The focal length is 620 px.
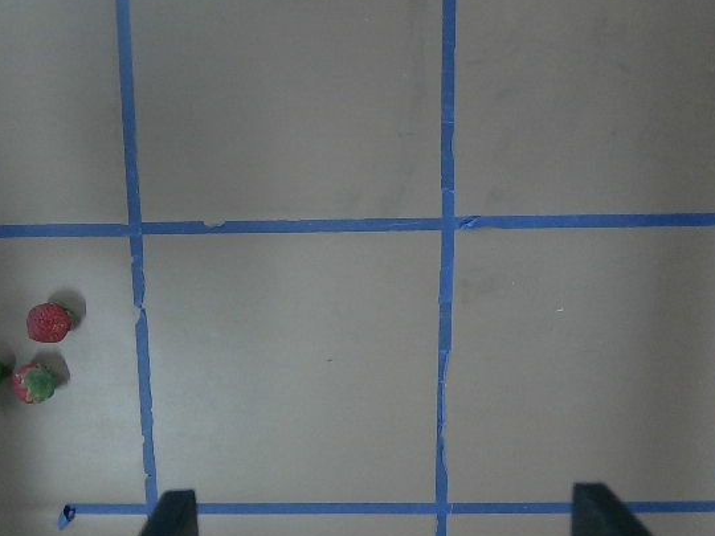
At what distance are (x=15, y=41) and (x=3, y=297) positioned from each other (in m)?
0.20

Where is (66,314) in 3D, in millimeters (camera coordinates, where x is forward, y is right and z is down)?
(467, -225, 36)

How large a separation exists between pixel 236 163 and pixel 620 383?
349 millimetres

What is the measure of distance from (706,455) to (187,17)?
53.5 cm

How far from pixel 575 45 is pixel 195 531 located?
44.0cm

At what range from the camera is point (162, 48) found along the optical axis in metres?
0.46

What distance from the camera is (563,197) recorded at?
47.7 centimetres

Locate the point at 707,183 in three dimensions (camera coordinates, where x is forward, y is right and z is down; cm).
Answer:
(47.7, 26.6, -6.4)

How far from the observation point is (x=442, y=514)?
50.9 centimetres

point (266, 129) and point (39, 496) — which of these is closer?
point (266, 129)

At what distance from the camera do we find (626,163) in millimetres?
474

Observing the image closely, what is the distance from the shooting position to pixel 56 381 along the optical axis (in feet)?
1.61

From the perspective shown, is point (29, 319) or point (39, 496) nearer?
point (29, 319)

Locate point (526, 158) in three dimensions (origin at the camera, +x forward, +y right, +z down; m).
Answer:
(0.473, 0.128, -0.083)

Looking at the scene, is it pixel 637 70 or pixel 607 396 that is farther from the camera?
pixel 607 396

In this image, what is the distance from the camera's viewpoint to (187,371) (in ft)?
1.61

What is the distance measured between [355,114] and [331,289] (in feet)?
0.44

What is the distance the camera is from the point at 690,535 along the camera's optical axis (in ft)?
1.68

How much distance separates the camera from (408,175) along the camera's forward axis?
0.47 meters

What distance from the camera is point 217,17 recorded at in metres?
0.46

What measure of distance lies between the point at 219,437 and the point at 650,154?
0.40 meters
